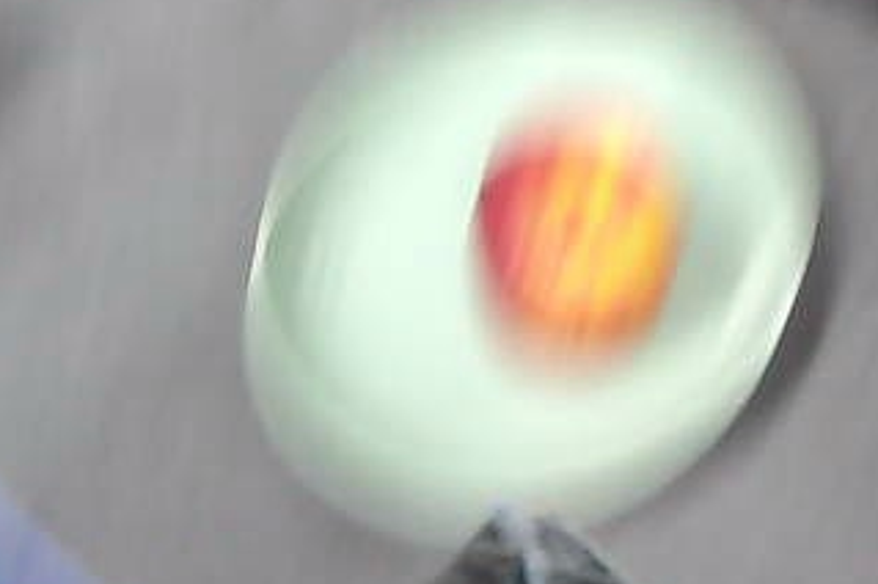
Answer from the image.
> In this image, is the apple near (576, 227) narrower than 6 inches?
A: No
B: Yes
B
> Can you tell how far the apple near (576, 227) is from the camera?
A: 15.1 inches
B: 27.8 inches
C: 51.2 inches
A
